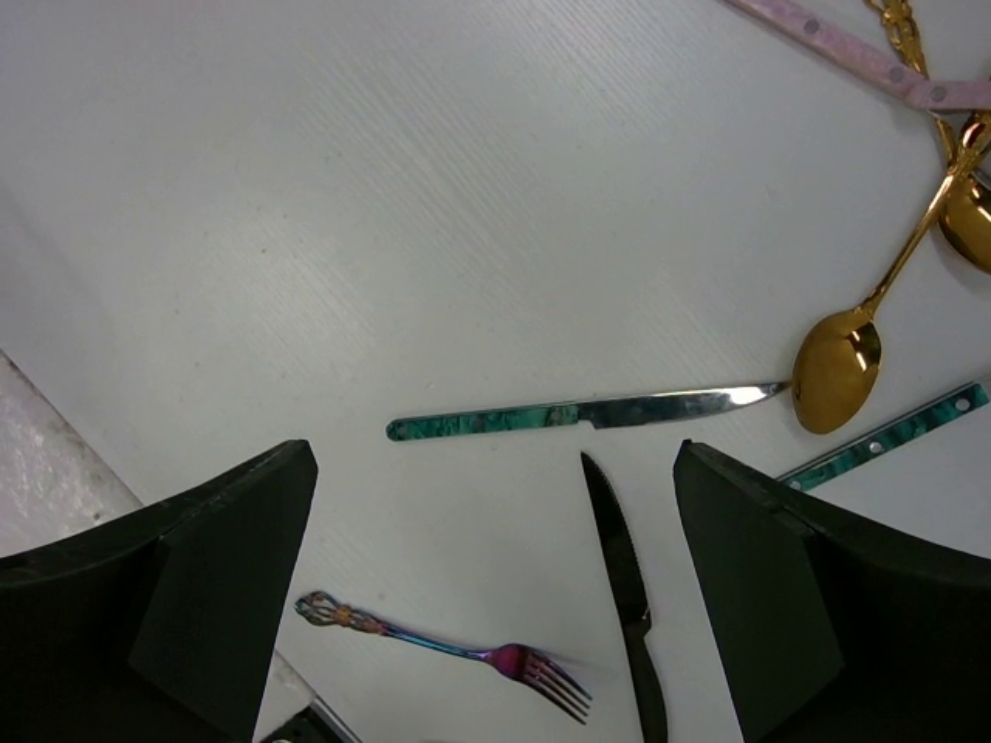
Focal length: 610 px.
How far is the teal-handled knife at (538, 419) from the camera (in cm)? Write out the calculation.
Physical size ~ 22.1 cm
Endpoints: (387, 434), (770, 397)
Size in pixels = sqrt((770 - 387)**2 + (434 - 397)**2) = 385 px
Distance = focal length * physical size / size in pixels = 610 * 22.1 / 385 = 35.0 cm
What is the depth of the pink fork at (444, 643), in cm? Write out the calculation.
Physical size ~ 19.5 cm
Endpoints: (310, 594), (590, 698)
Size in pixels = sqrt((590 - 310)**2 + (698 - 594)**2) = 299 px
Distance = focal length * physical size / size in pixels = 610 * 19.5 / 299 = 39.8 cm
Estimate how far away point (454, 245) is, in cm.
34.7
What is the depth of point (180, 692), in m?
0.088
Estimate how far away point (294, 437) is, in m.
0.387
